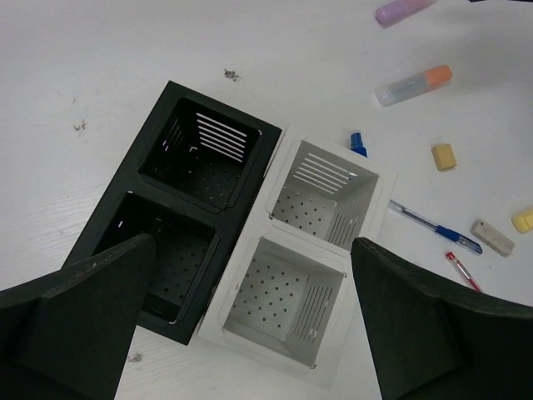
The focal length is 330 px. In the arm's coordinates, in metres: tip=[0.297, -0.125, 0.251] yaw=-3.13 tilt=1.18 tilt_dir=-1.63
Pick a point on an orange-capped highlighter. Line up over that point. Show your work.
Orange-capped highlighter: pixel (430, 79)
Where the gripper would land: (235, 265)
Error right in the picture: about 0.271 m
Error up in the picture: about 0.271 m
Picture right, in the arm's axes = (cos(yaw), sin(yaw)) = (cos(-3.13), sin(-3.13)) = (-1.000, -0.012)
Picture up, in the arm's axes = (-sin(yaw), cos(yaw)) = (0.012, -1.000)
Move = error right * picture right + error up * picture up = 0.271 * (-1.000, -0.012) + 0.271 * (0.012, -1.000) = (-0.268, -0.274) m
New position = tip + move = (0.297, -0.125) + (-0.268, -0.274) = (0.029, -0.399) m
Distance to move = sqrt((-0.268)^2 + (-0.274)^2) = 0.383 m
Already lined up (within 0.02 m)? 0.383 >= 0.02, so no
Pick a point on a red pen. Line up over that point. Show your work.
Red pen: pixel (450, 256)
Where the gripper would land: (235, 265)
Error right in the picture: about 0.277 m
Error up in the picture: about 0.029 m
Picture right, in the arm's axes = (cos(yaw), sin(yaw)) = (cos(-3.13), sin(-3.13)) = (-1.000, -0.012)
Picture up, in the arm's axes = (-sin(yaw), cos(yaw)) = (0.012, -1.000)
Move = error right * picture right + error up * picture up = 0.277 * (-1.000, -0.012) + 0.029 * (0.012, -1.000) = (-0.277, -0.032) m
New position = tip + move = (0.297, -0.125) + (-0.277, -0.032) = (0.020, -0.157) m
Distance to move = sqrt((-0.277)^2 + (-0.032)^2) = 0.279 m
Already lined up (within 0.02 m)? 0.279 >= 0.02, so no
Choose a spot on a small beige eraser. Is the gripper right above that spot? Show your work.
Small beige eraser: pixel (443, 153)
Where the gripper would land: (235, 265)
Error right in the picture: about 0.280 m
Error up in the picture: about 0.163 m
Picture right, in the arm's axes = (cos(yaw), sin(yaw)) = (cos(-3.13), sin(-3.13)) = (-1.000, -0.012)
Picture up, in the arm's axes = (-sin(yaw), cos(yaw)) = (0.012, -1.000)
Move = error right * picture right + error up * picture up = 0.280 * (-1.000, -0.012) + 0.163 * (0.012, -1.000) = (-0.278, -0.166) m
New position = tip + move = (0.297, -0.125) + (-0.278, -0.166) = (0.019, -0.291) m
Distance to move = sqrt((-0.278)^2 + (-0.166)^2) = 0.324 m
Lined up (within 0.02 m)? 0.324 >= 0.02, so no
